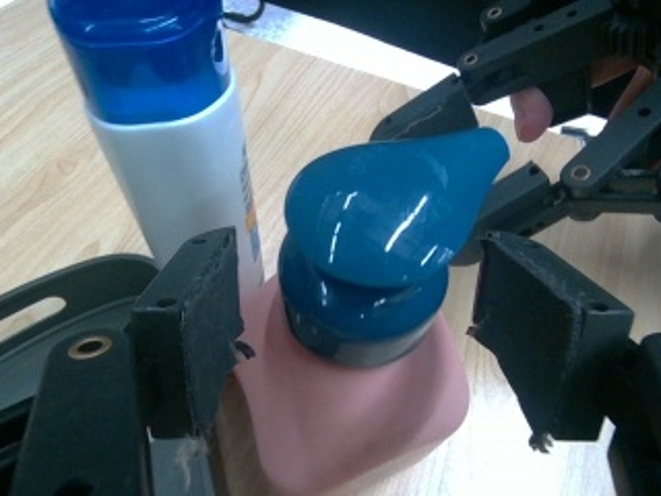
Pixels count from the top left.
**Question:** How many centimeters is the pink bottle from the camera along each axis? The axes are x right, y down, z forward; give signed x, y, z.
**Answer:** [0.8, 3.1, 10.7]

